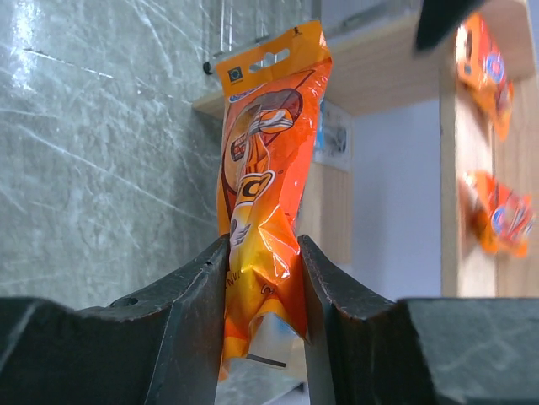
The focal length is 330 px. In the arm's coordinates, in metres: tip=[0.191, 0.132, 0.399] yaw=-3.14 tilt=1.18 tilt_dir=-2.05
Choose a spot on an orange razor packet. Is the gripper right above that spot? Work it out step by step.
Orange razor packet: at (272, 101)
Going straight down, the gripper lands at: (39, 233)
Offset right in the picture ≈ 0.013 m
Offset up in the picture ≈ 0.071 m
Picture right, in the arm's axes = (cos(yaw), sin(yaw)) = (cos(-3.14), sin(-3.14)) = (-1.000, -0.002)
Picture up, in the arm's axes = (-sin(yaw), cos(yaw)) = (0.002, -1.000)
Move = offset right × picture right + offset up × picture up = 0.013 × (-1.000, -0.002) + 0.071 × (0.002, -1.000) = (-0.013, -0.071) m
Target = tip + move = (0.191, 0.132) + (-0.013, -0.071) = (0.178, 0.061) m
Distance to move = √((-0.013)² + (-0.071)²) = 0.072 m
Lined up (within 0.02 m)? 0.072 ≥ 0.02, so no
